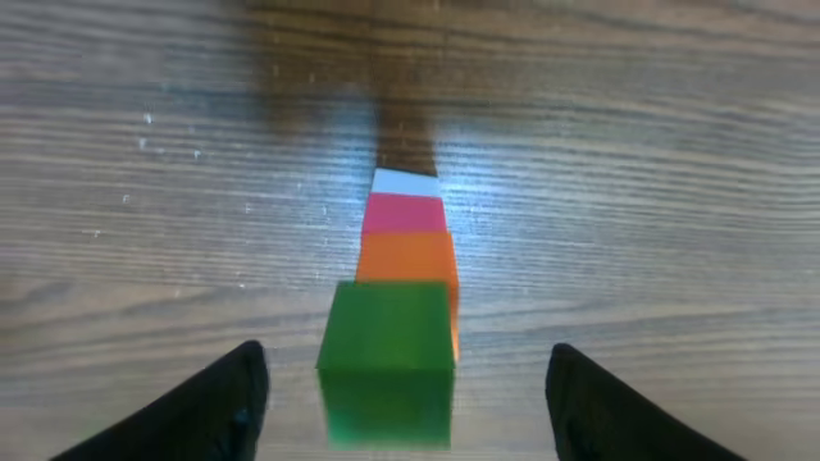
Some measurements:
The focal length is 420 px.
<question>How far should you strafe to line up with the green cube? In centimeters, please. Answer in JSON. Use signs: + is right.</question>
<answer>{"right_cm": -0.4}</answer>
